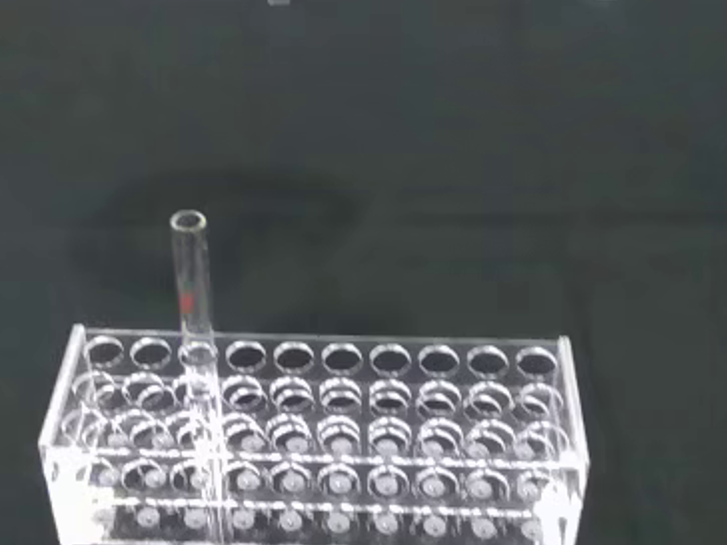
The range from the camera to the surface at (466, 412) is 0.603 meters.
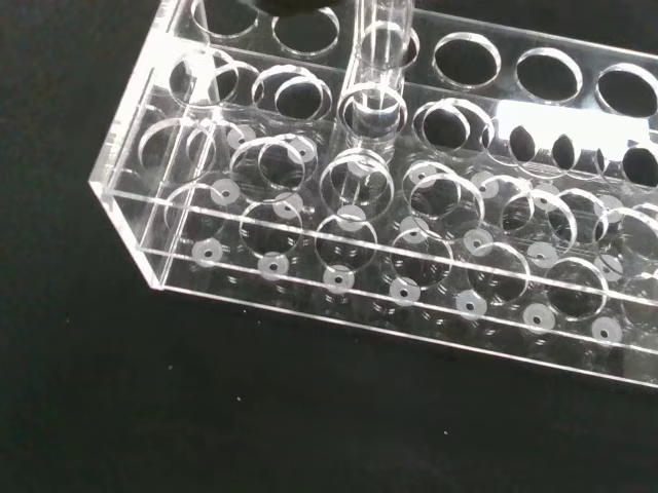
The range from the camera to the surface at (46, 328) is 0.214 meters.
